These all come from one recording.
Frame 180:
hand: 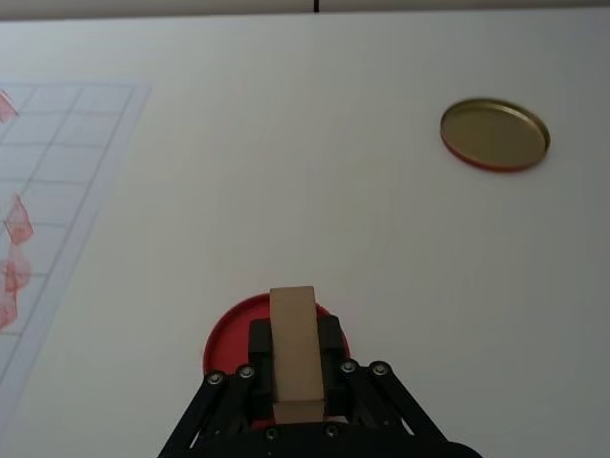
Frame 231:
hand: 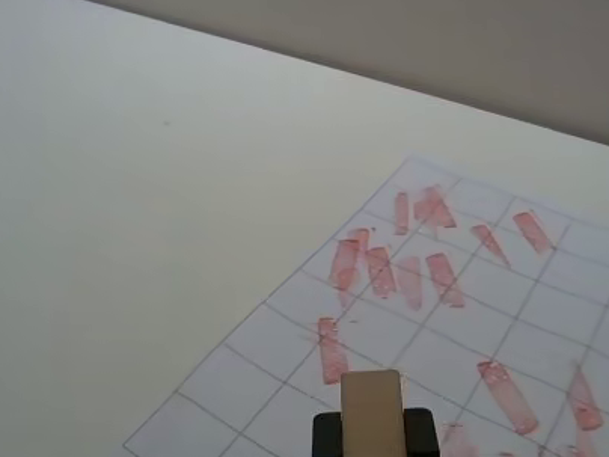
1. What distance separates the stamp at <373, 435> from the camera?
15.5 cm
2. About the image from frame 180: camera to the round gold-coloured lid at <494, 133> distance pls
29.6 cm
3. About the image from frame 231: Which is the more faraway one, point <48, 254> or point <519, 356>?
Point <48, 254>
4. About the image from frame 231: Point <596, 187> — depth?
37.4 cm
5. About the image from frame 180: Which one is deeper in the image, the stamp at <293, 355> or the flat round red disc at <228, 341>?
The flat round red disc
